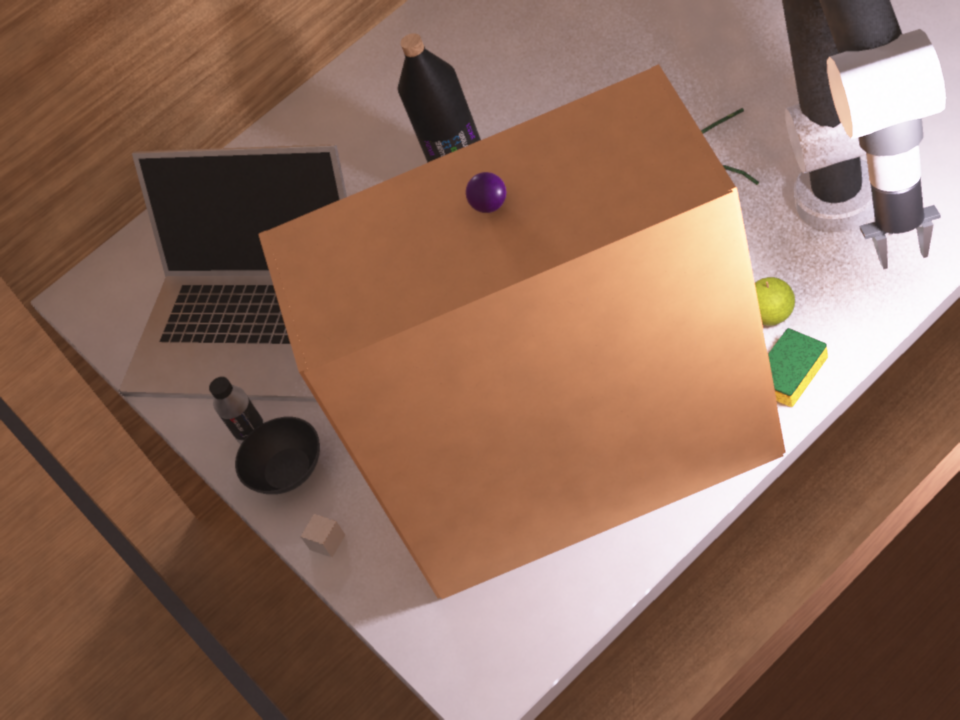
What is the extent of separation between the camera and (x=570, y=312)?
5.059 feet

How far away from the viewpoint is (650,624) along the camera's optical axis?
255.2 cm

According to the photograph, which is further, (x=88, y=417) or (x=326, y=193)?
(x=88, y=417)

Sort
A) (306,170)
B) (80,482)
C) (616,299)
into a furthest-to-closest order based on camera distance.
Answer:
(80,482)
(306,170)
(616,299)

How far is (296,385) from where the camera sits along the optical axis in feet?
7.00

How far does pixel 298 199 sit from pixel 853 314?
0.82 metres

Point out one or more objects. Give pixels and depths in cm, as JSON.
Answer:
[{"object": "cube", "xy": [323, 535], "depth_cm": 193.3}, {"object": "bowl", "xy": [278, 455], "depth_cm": 207.5}]

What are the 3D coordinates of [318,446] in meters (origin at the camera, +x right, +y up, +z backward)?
(-0.221, -0.119, -2.018)

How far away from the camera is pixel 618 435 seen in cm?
172.6

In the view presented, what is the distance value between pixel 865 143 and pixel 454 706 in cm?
81.4

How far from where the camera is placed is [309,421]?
2.10 meters

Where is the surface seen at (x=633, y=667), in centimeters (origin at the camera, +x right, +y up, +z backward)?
(26.2, -52.5, -251.3)

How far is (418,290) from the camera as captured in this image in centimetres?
151.5

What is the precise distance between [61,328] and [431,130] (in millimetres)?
697

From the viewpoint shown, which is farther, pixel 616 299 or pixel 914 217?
pixel 914 217

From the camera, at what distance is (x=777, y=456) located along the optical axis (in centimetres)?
185.9

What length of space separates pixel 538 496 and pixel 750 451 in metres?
0.28

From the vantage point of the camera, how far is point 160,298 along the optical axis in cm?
231.6
